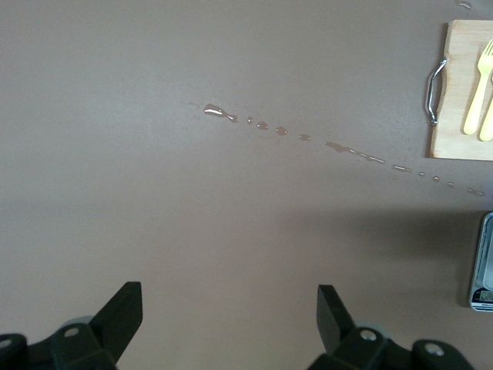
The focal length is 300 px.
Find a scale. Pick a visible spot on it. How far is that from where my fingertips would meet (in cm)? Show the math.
Where the fingertips would meet: at (230, 301), depth ≈ 16.4 cm
Scale: at (481, 287), depth ≈ 57.1 cm
Ahead = object depth - fingertip depth = 57.1 - 16.4 = 40.7 cm
Right of the fingertips ≈ 46.0 cm
Down from the fingertips ≈ 12.8 cm
Distance = sqrt(ahead^2 + right^2 + down^2) = sqrt(40.7^2 + 46.0^2 + 12.8^2) = 62.7 cm
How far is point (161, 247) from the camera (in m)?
0.615
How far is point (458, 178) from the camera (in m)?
0.570
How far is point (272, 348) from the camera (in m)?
0.642
